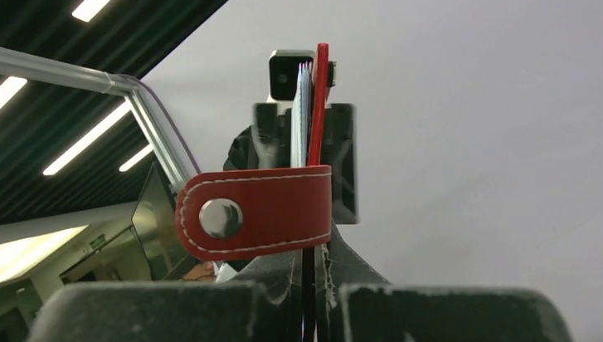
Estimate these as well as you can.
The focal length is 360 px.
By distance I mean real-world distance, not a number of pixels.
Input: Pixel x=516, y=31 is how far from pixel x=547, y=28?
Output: about 4.5 centimetres
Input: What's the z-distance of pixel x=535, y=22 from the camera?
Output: about 57.7 centimetres
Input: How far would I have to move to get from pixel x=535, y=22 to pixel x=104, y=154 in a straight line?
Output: about 381.3 centimetres
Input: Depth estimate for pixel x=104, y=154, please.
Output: about 359.8 centimetres
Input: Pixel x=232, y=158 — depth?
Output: about 39.5 centimetres
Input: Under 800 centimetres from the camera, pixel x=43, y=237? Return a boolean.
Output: true
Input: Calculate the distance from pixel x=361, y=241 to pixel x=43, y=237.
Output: about 460.4 centimetres
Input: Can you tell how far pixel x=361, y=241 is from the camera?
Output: about 69.7 centimetres
